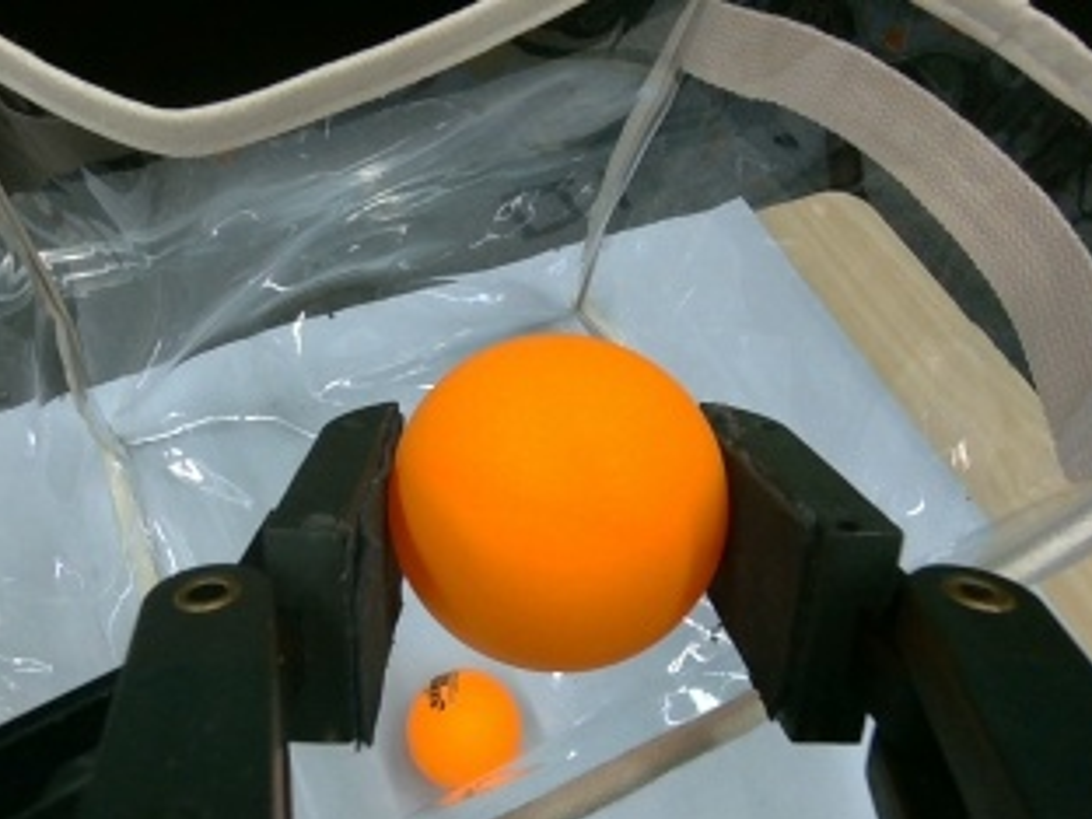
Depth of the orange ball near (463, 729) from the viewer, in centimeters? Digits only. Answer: 25.3
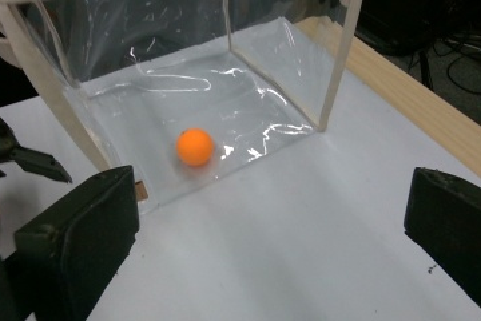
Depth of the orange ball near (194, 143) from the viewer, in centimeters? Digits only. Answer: 30.2
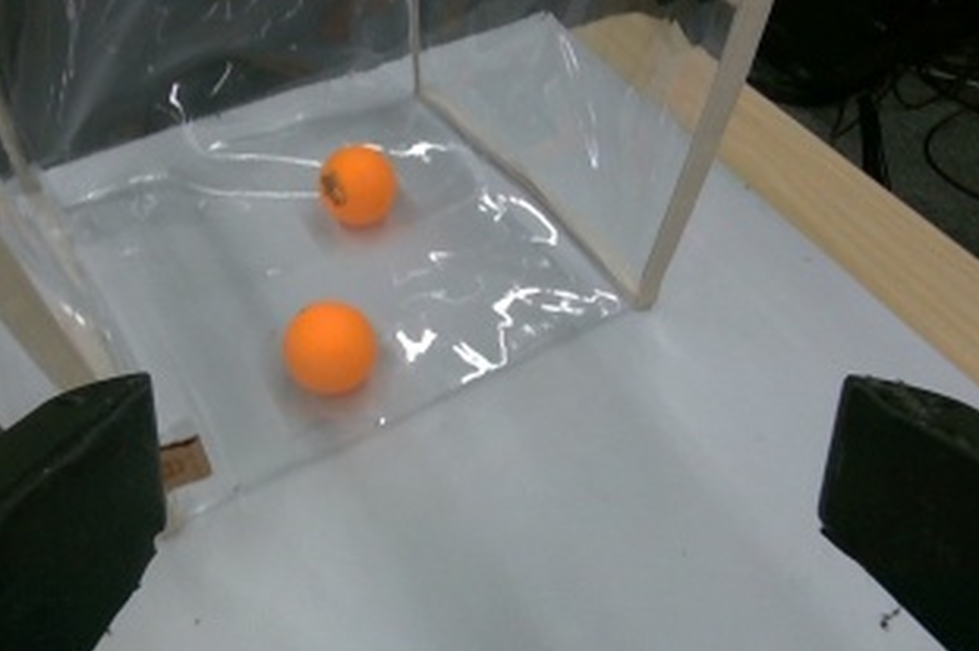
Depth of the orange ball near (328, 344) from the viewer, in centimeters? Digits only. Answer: 28.2
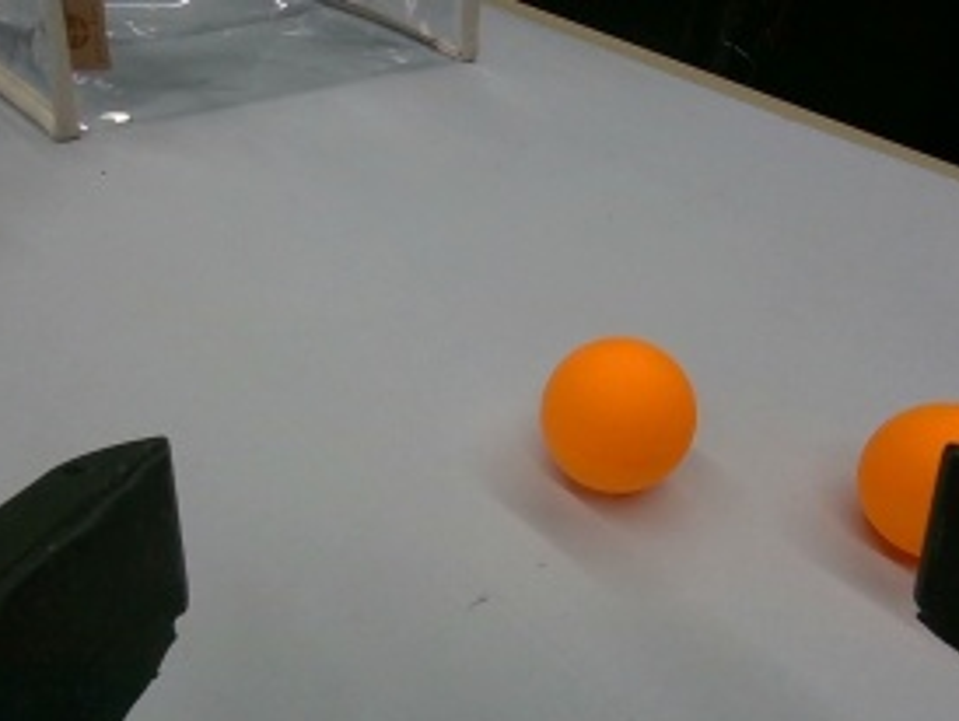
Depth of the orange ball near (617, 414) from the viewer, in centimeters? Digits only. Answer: 18.3
